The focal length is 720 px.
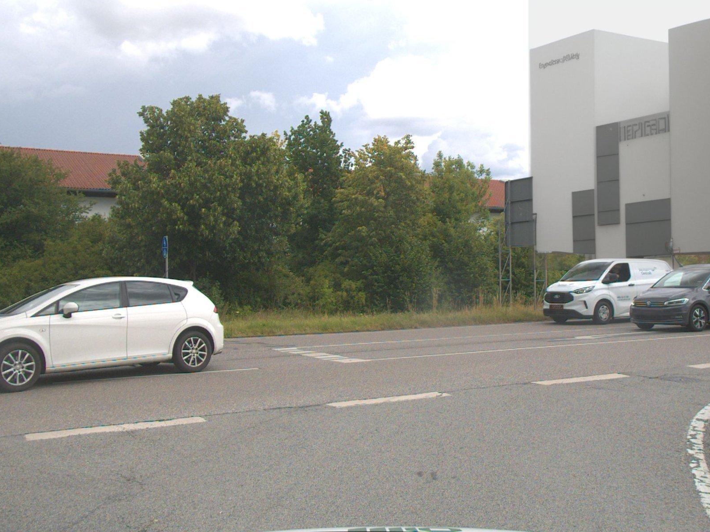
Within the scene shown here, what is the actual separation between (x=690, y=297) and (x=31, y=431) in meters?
16.1

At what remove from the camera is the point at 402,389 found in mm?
8719

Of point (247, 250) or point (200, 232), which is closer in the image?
point (200, 232)

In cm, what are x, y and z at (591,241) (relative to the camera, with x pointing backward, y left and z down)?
(-3984, -1321, -132)

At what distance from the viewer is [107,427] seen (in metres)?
6.83

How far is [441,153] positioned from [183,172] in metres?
19.2

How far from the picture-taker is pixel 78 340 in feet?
32.7

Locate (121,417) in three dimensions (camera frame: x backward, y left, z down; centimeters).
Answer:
(-729, 236, 147)

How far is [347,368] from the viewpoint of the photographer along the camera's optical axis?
11265 millimetres

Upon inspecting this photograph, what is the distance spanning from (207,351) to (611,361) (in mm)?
6342

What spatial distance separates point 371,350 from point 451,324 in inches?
323

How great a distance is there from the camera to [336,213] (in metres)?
37.2

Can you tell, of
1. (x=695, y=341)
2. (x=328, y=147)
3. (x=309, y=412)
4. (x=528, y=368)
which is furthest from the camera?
(x=328, y=147)

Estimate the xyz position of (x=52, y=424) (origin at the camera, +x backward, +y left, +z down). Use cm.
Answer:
(-713, 299, 149)

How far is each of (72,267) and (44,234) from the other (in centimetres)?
367

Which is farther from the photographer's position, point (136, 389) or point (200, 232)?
point (200, 232)

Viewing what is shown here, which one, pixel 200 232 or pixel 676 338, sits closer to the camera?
pixel 676 338

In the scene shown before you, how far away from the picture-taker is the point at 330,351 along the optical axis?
1405 centimetres

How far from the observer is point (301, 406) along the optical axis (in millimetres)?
7804

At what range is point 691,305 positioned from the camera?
705 inches

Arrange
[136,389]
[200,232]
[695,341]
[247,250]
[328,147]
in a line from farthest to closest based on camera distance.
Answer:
1. [328,147]
2. [247,250]
3. [200,232]
4. [695,341]
5. [136,389]

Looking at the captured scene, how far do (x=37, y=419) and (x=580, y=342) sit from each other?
10.8m

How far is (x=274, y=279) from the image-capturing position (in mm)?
31646
